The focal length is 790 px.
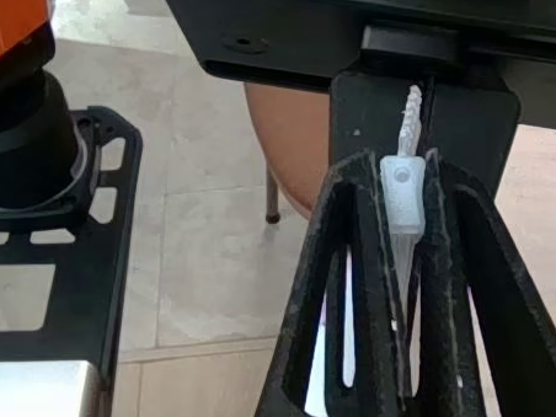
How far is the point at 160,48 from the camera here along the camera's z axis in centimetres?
183.7

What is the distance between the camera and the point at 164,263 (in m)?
1.41

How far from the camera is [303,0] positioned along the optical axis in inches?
6.14

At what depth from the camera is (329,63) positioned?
0.18 metres

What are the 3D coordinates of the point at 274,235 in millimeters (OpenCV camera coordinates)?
(-1, 48, 1408)

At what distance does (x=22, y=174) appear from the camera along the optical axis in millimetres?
577

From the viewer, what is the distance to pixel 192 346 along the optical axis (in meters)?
1.28

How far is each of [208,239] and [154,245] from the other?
0.323 ft

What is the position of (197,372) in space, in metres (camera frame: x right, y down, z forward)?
(-0.121, 0.254, 1.248)

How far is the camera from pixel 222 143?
5.211ft

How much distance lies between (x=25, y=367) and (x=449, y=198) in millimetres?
460

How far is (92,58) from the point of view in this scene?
72.82 inches

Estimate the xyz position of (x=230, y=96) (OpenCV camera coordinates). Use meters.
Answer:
(-0.094, -0.234, 1.683)

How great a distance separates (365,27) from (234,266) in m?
1.23

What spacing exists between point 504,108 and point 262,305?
117.0cm

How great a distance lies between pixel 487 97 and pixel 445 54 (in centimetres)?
1.3

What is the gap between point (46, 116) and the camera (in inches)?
22.22

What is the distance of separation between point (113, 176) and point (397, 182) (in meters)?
0.54
